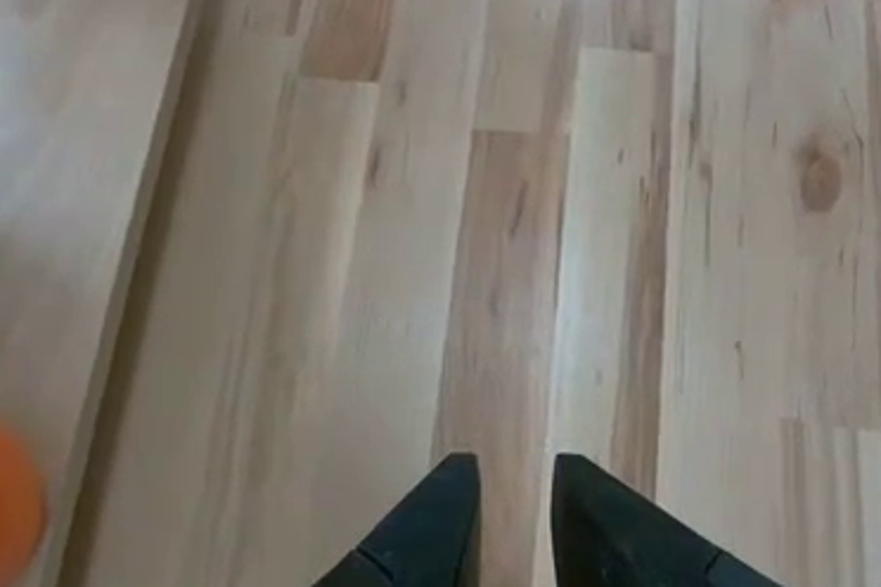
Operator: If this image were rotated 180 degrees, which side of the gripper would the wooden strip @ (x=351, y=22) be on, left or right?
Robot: right
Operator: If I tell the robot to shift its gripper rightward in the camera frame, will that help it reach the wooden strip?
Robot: no
